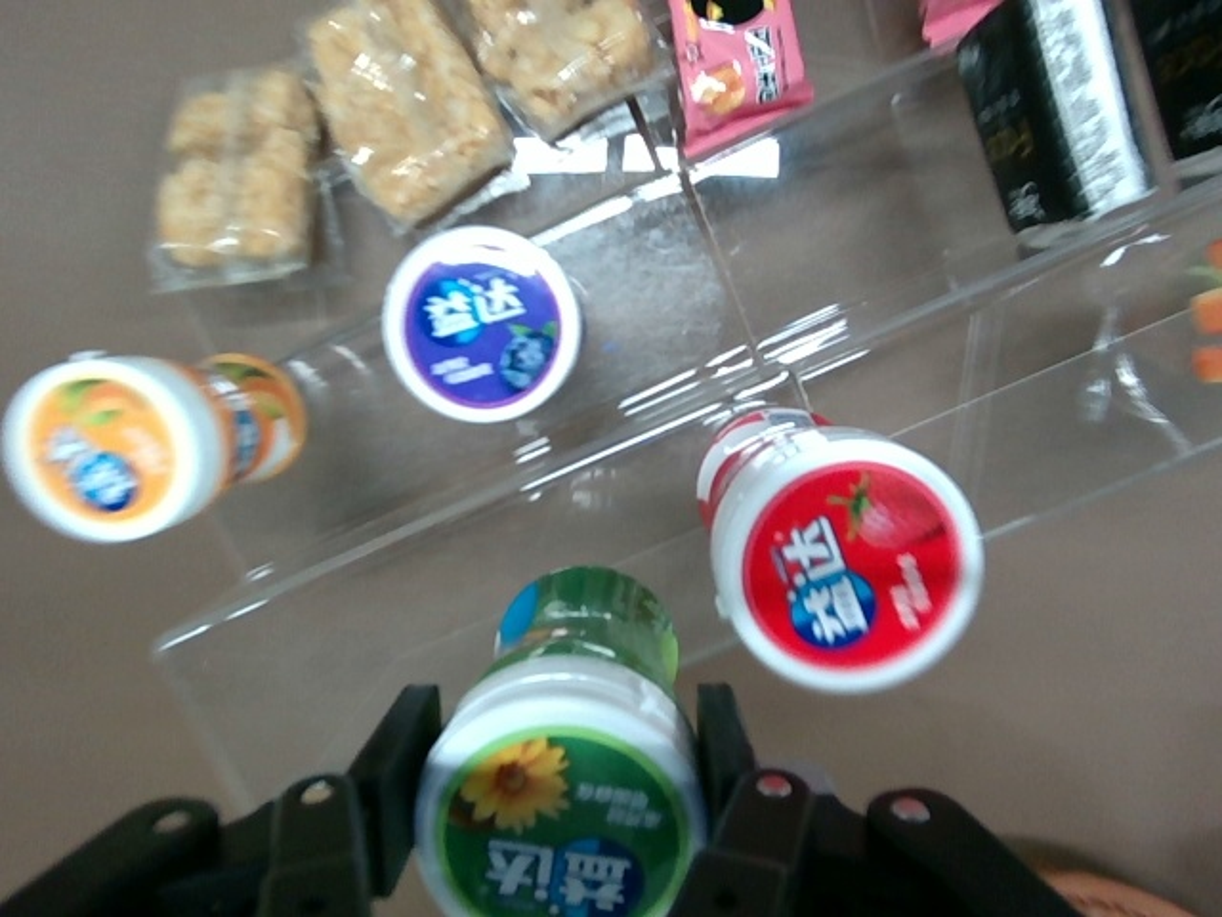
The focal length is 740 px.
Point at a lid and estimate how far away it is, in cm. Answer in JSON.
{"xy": [482, 316], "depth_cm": 20.7}
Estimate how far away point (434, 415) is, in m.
0.380
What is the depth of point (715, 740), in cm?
12.1
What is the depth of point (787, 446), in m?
0.158
